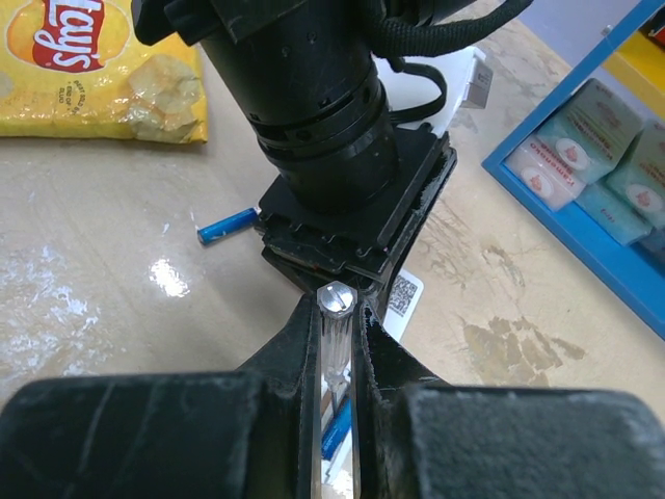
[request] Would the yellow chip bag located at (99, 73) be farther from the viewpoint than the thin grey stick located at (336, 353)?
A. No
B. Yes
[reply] B. Yes
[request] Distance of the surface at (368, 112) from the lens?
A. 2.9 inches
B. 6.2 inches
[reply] B. 6.2 inches
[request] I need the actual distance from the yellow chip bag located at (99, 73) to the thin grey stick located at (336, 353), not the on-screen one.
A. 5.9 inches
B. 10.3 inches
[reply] B. 10.3 inches
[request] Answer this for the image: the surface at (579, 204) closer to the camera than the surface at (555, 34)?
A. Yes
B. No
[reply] A. Yes
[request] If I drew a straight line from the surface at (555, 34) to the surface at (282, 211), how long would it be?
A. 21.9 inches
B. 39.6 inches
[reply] A. 21.9 inches
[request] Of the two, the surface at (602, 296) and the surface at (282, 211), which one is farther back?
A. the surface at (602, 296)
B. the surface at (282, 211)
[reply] A. the surface at (602, 296)
